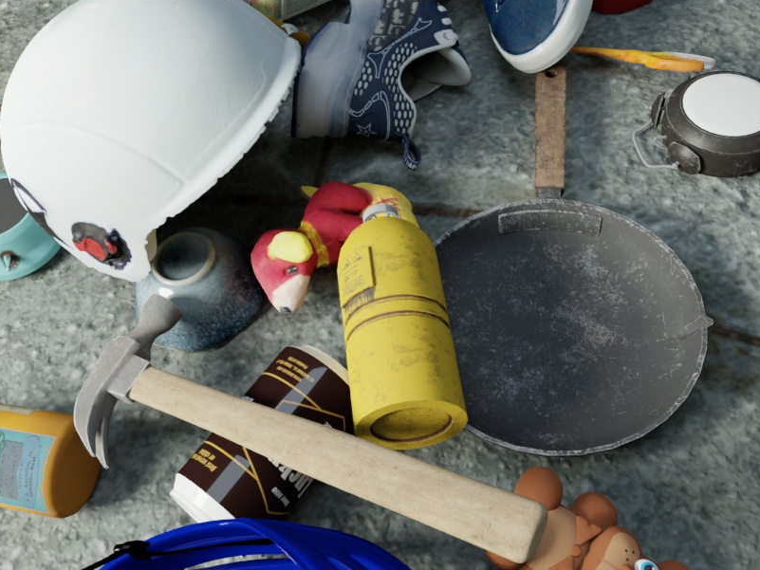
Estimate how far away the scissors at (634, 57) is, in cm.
75.4
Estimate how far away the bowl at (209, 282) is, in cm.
67.4
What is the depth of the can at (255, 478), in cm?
57.0
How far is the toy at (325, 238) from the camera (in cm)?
67.3
